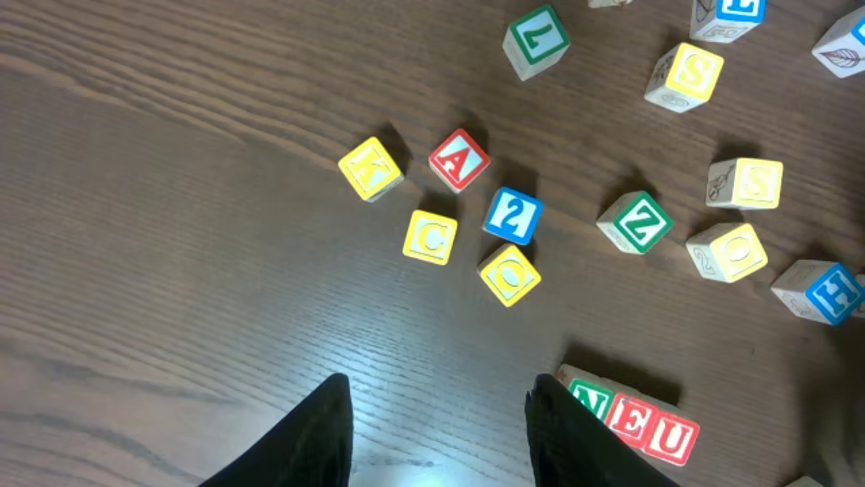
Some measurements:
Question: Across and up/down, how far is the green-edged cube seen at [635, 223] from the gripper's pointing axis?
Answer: 128 millimeters to the right and 39 millimeters down.

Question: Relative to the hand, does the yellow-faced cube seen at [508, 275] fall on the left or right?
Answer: Right.

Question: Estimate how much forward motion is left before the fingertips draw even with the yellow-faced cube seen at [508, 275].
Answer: About 173 millimeters.

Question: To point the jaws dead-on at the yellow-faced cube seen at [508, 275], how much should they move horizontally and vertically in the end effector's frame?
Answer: 47 millimeters to the right and 70 millimeters down.

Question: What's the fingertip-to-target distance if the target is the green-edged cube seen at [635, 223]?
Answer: About 229 millimeters.

